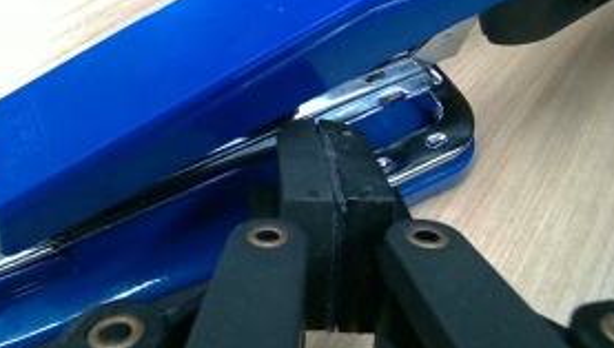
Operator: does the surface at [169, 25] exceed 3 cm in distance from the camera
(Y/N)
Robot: Y
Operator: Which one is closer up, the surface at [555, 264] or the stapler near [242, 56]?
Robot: the stapler near [242, 56]
